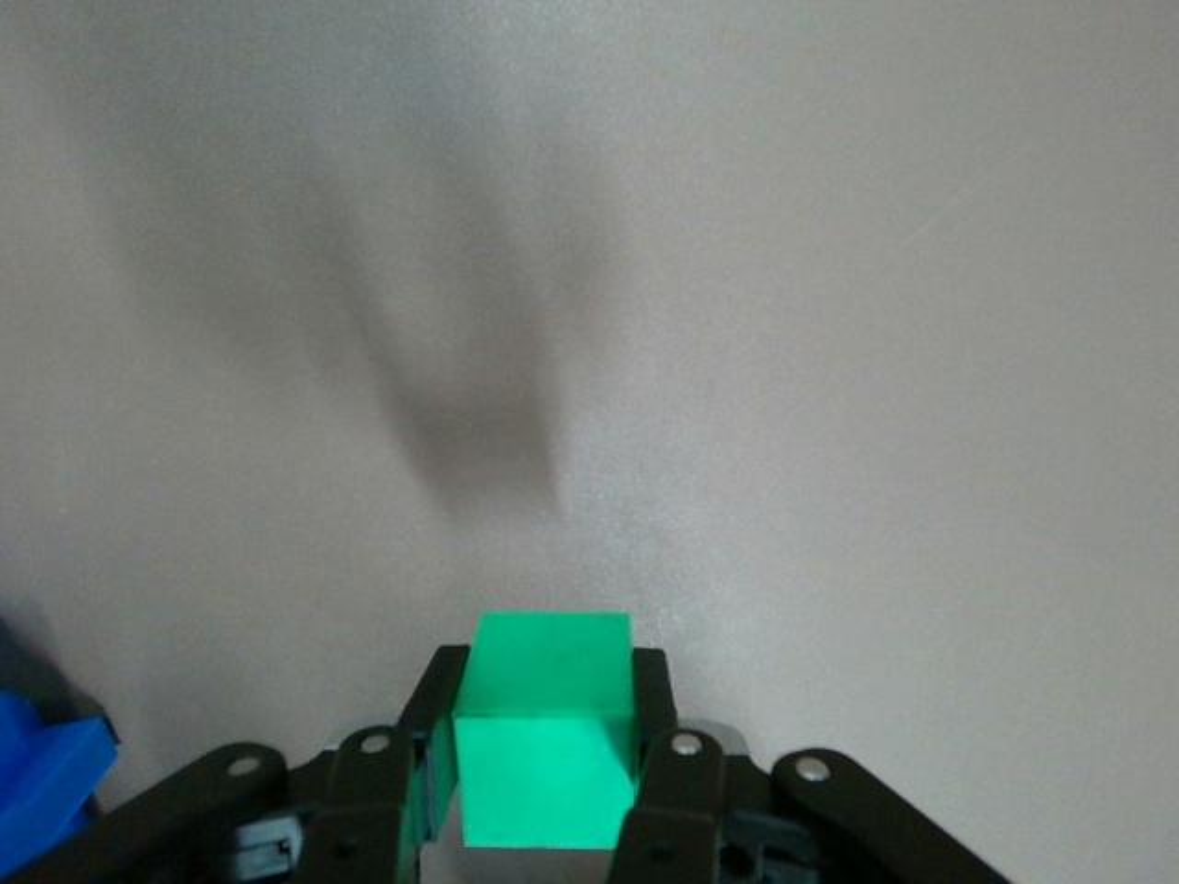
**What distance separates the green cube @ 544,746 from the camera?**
12.9 centimeters

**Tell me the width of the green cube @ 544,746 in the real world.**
3.2 centimeters

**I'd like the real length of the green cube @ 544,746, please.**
4.6 centimeters

